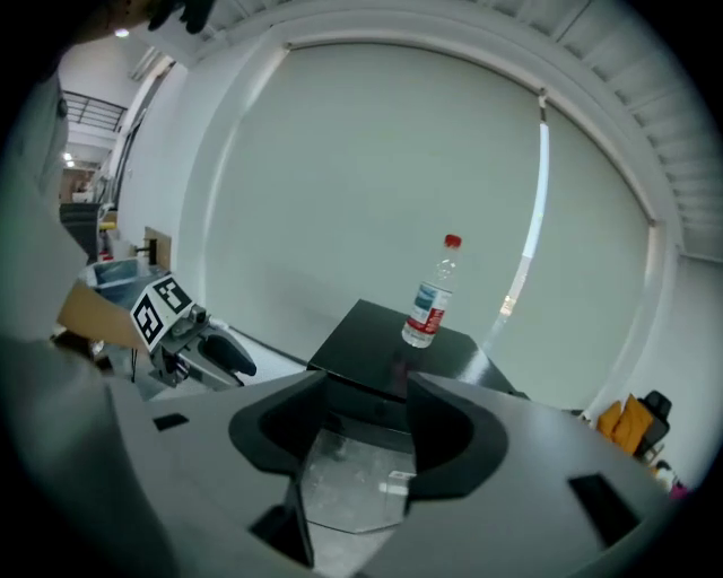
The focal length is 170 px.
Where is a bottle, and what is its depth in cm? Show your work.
Position in the image: (435, 291)
Endpoints: (420, 285), (448, 296)
Span in the image = √((448 − 420)² + (296 − 285)²) = 30 px
Actual span ≈ 5.8 cm
Distance from the camera = focal length × actual span / span in the image = 170 × 5.8 / 30 = 32.9 cm
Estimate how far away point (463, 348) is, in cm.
39.2
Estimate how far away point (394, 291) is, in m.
0.774
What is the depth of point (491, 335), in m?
0.744
